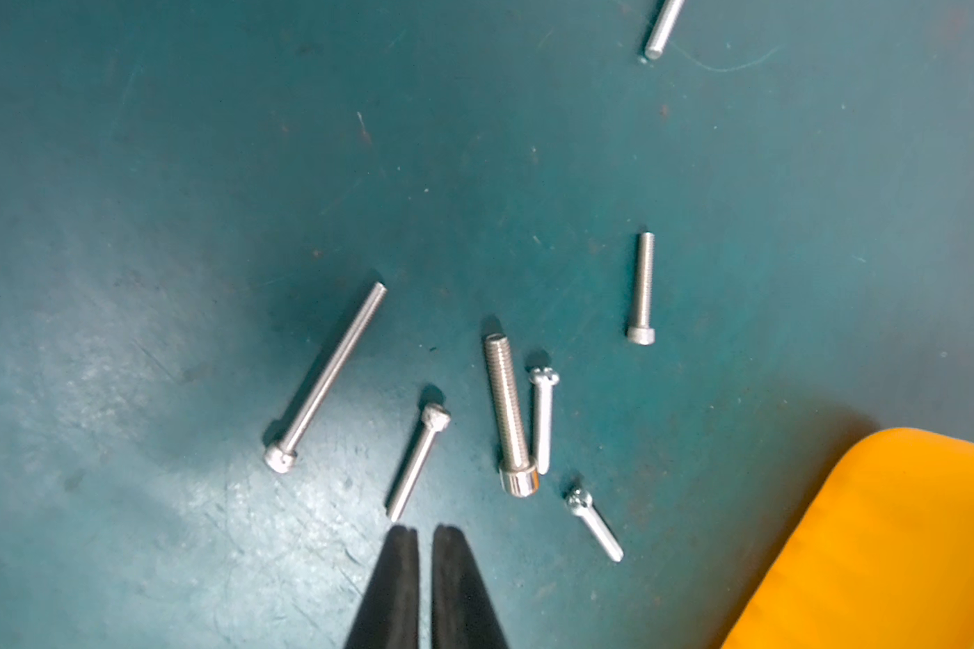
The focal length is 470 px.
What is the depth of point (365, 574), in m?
0.14
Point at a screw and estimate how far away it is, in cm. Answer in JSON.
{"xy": [520, 479], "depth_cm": 14.5}
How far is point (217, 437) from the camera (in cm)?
12.4
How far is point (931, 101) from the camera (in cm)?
19.1
